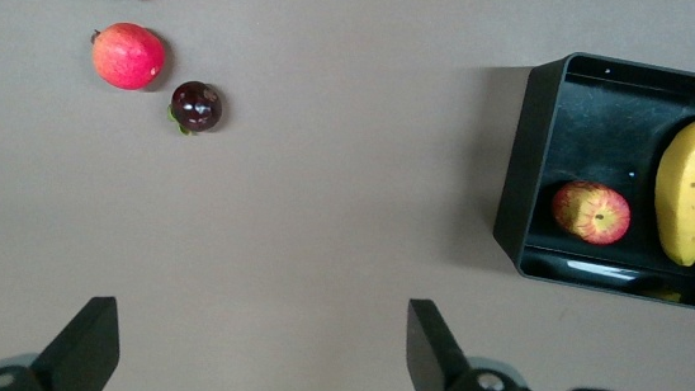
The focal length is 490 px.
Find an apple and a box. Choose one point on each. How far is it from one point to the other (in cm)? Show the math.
Apple: at (591, 211), depth ≈ 54.5 cm
Box: at (533, 160), depth ≈ 53.3 cm
Offset in the image plane ≈ 9.2 cm
Depth offset = 54.5 - 53.3 = 1.2 cm
Total distance = √(offset in the image plane² + depth offset²) = √(9.2² + 1.2²) = 9.3 cm
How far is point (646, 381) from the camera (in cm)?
63.1
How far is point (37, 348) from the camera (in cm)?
66.6
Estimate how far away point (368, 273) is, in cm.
63.2
